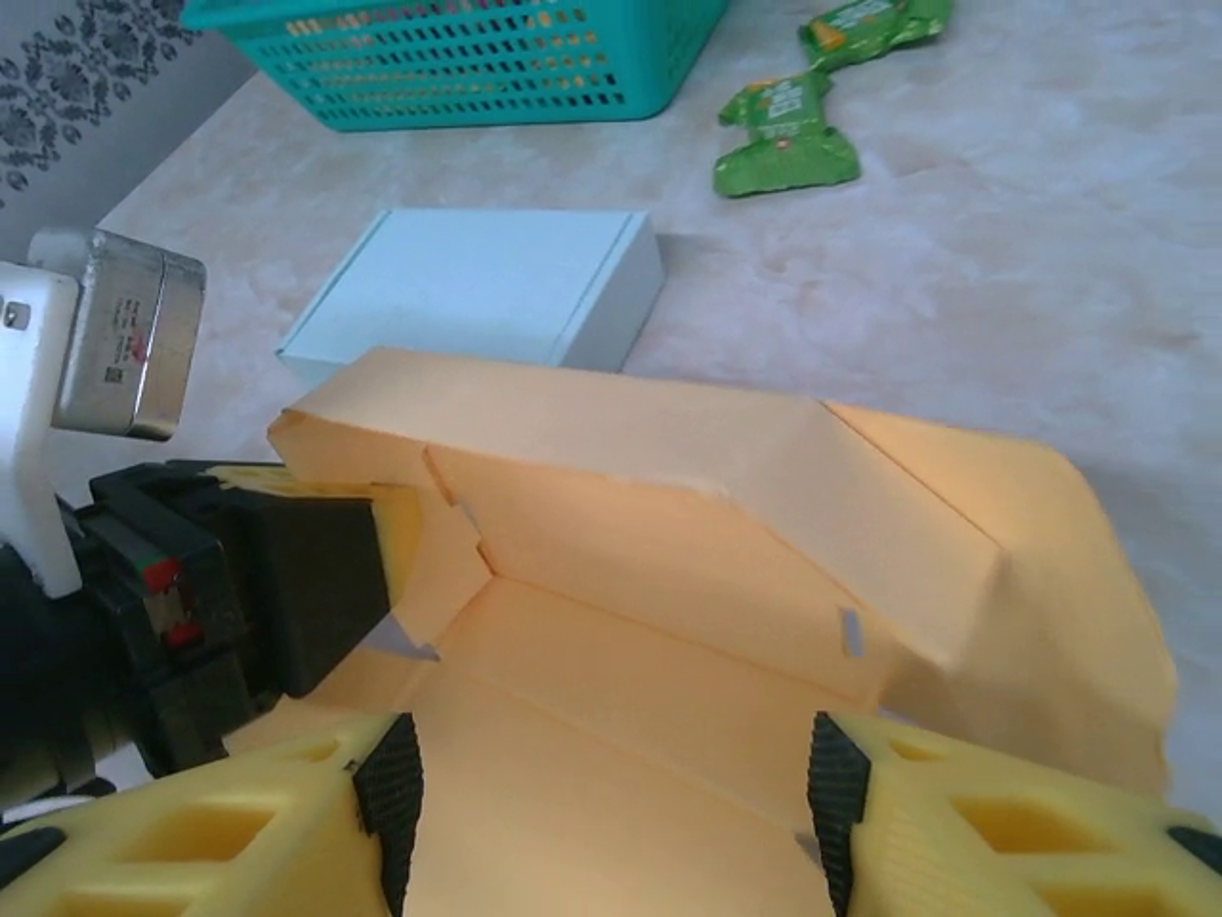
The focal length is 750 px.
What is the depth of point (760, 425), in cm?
14.7
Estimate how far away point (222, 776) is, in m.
0.07
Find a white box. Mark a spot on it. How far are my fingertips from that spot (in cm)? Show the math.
Where the fingertips would meet: at (616, 750), depth ~ 9.3 cm
White box: at (554, 287), depth ~ 31.0 cm
Ahead = object depth - fingertip depth = 31.0 - 9.3 = 21.7 cm
Right of the fingertips ~ -2.4 cm
Down from the fingertips ~ -10.9 cm
Total distance = sqrt(ahead**2 + right**2 + down**2) = sqrt(21.7**2 + (-2.4)**2 + (-10.9)**2) = 24.4 cm
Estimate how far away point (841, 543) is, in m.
0.13
